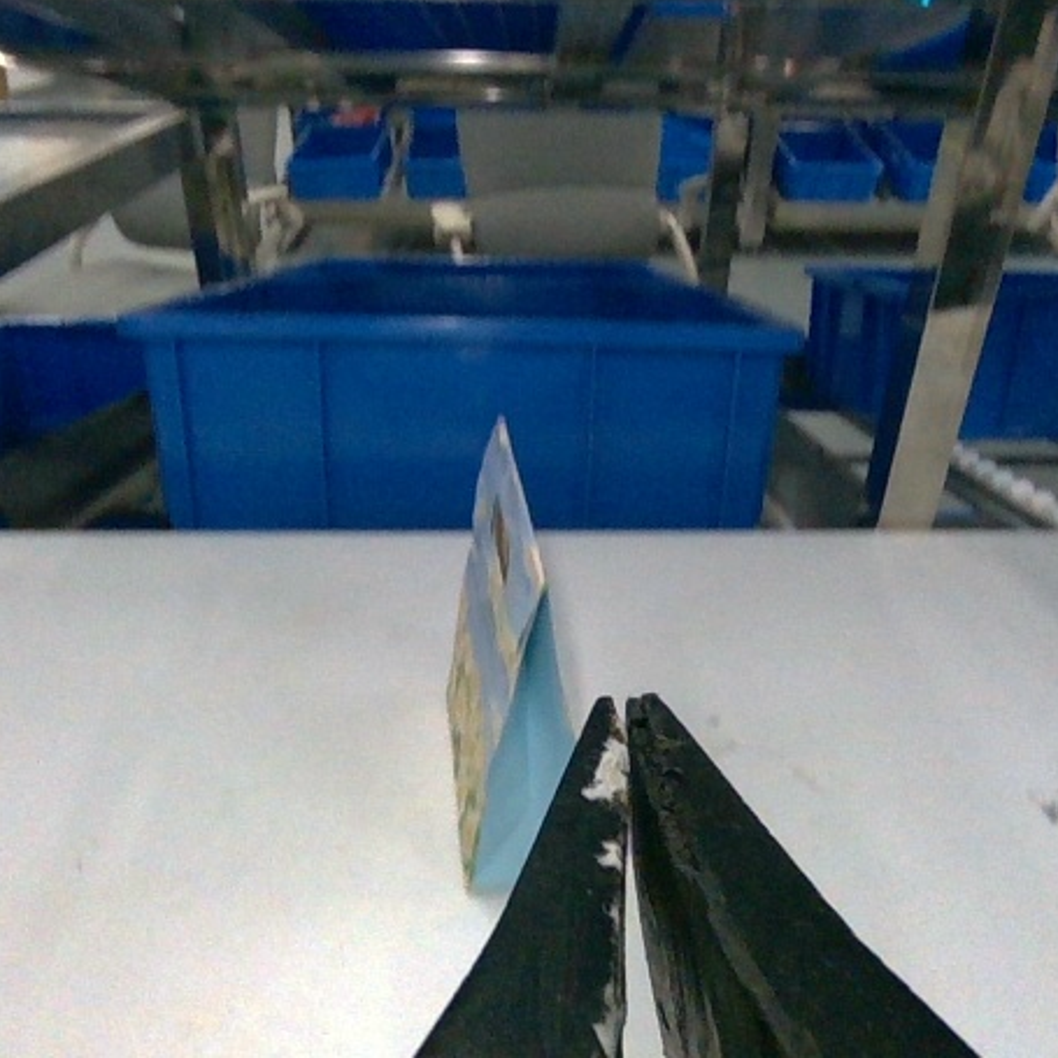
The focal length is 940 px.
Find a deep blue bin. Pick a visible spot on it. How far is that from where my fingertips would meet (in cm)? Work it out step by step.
Where the fingertips would meet: pixel (621, 729), depth ≈ 10.0 cm
Deep blue bin: pixel (329, 394), depth ≈ 64.4 cm
Forward = object depth - fingertip depth = 64.4 - 10.0 = 54.4 cm
Right of the fingertips ≈ -15.4 cm
Down from the fingertips ≈ -10.8 cm
Total distance = √(forward² + right² + down²) = √(54.4² + (-15.4)² + (-10.8)²) = 57.6 cm
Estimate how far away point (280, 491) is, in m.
0.67
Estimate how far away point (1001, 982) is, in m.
0.35
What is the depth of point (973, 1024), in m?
0.34
